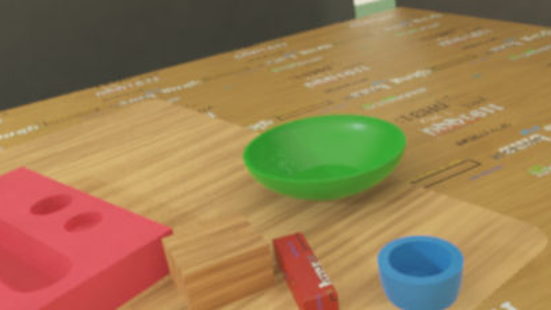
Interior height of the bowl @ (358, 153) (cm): 2.6 centimetres
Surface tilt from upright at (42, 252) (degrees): 1°
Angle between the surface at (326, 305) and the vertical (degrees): 0°
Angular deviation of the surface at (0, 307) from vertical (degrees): 90°
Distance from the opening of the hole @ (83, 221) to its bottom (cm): 0.7 centimetres
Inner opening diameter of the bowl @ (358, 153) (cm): 9.9 centimetres
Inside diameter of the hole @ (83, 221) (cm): 2.2 centimetres
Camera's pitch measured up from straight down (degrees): 66°
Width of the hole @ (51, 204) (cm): 2.6 centimetres
